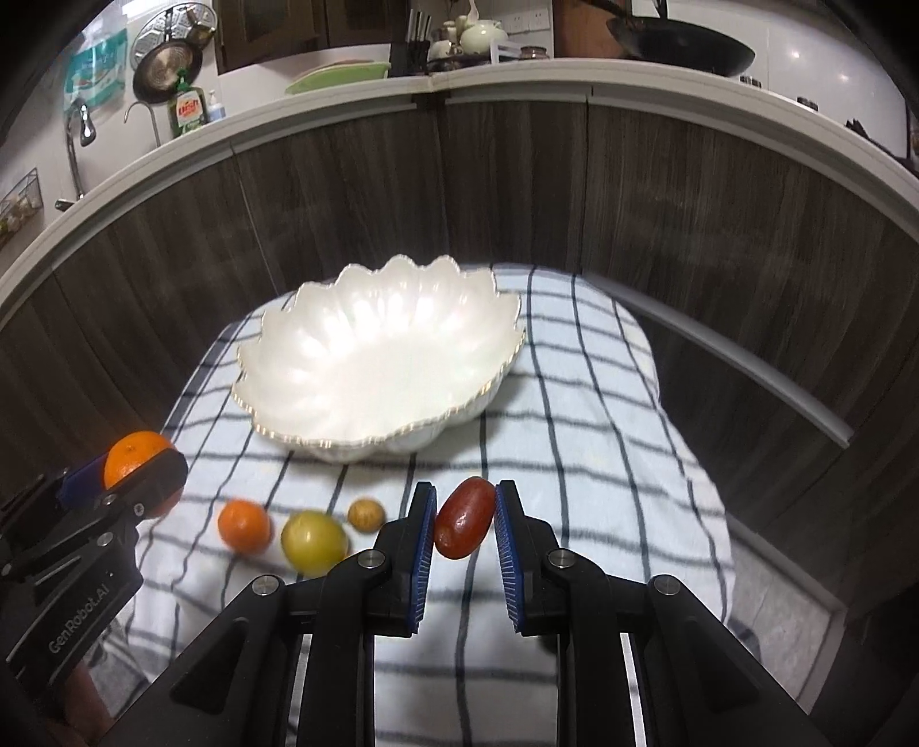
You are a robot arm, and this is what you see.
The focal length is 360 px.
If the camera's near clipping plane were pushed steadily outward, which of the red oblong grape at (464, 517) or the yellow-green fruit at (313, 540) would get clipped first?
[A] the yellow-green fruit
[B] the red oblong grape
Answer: [B] the red oblong grape
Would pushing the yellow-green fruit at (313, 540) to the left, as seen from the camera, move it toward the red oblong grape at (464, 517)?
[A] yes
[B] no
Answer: [B] no
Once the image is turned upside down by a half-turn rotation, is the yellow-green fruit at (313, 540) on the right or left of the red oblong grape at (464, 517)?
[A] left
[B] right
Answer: [B] right
